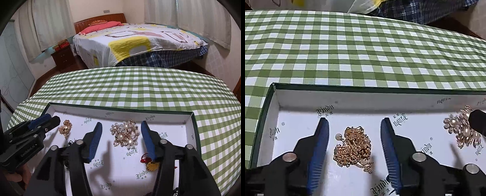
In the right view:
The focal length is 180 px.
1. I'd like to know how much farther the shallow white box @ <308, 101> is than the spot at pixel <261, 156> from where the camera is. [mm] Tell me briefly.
By about 48 millimetres.
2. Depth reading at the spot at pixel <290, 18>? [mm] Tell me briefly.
Somewhere near 295 millimetres.
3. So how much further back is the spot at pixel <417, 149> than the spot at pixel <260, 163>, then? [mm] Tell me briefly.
About 59 millimetres.
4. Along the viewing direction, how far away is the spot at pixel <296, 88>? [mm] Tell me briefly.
Looks like 151 millimetres.
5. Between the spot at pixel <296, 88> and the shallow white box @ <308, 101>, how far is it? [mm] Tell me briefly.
Roughly 20 millimetres in a straight line.
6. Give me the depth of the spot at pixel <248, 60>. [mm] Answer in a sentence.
It's 209 millimetres away.
